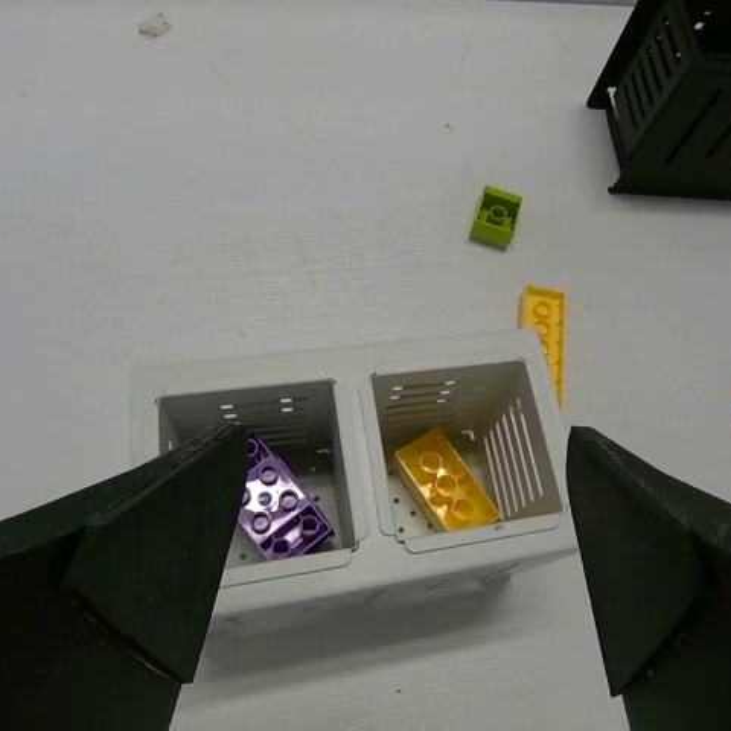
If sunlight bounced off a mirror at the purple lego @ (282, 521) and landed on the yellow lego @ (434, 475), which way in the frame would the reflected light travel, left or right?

right

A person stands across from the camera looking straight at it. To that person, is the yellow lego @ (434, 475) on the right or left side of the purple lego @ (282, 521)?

left

